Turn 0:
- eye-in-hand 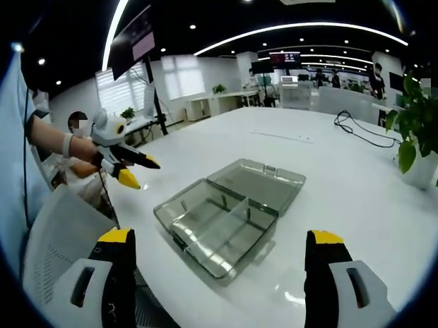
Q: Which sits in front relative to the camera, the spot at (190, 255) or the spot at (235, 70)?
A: the spot at (190, 255)
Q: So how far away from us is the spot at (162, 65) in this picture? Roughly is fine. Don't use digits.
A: four hundred nine centimetres
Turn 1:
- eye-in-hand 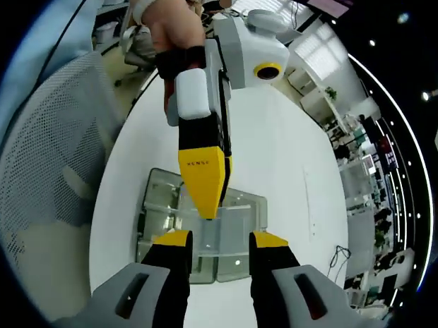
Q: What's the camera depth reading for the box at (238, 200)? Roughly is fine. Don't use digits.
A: twenty-eight centimetres
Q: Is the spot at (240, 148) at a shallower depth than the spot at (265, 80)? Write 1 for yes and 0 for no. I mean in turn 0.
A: 1
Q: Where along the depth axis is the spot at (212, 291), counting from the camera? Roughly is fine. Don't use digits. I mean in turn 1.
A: twenty centimetres
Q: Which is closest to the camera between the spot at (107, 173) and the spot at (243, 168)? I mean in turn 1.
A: the spot at (107, 173)
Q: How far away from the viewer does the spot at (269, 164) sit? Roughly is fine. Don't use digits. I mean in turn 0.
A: thirty-eight centimetres
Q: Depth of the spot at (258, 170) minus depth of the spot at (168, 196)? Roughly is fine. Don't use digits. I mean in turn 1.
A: fourteen centimetres
